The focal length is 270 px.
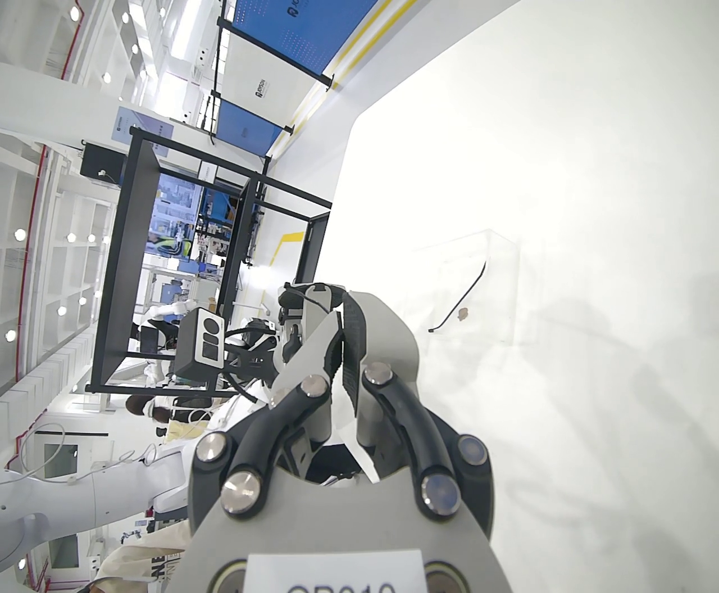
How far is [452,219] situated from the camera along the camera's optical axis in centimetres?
31.5

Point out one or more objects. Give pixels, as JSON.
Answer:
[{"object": "clear plastic box", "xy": [505, 281]}]

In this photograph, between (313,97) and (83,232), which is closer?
(313,97)

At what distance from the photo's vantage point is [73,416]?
3226 mm

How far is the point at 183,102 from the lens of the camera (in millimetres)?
4111

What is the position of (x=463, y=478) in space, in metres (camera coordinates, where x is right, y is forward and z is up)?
(0.027, 0.063, -0.042)

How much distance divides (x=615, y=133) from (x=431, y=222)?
0.192 m

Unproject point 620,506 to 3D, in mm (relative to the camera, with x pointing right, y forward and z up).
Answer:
(168, 149, -125)

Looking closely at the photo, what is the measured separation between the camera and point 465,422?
0.252 m

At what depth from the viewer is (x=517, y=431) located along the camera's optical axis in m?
0.213

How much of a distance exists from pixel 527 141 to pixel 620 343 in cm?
20.0

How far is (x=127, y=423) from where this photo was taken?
3420mm

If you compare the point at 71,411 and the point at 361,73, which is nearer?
the point at 361,73

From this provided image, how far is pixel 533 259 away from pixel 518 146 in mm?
123

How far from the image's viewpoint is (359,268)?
475mm

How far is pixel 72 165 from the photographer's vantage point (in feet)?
10.636

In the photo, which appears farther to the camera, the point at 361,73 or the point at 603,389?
the point at 361,73

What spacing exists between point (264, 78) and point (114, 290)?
12.212 feet
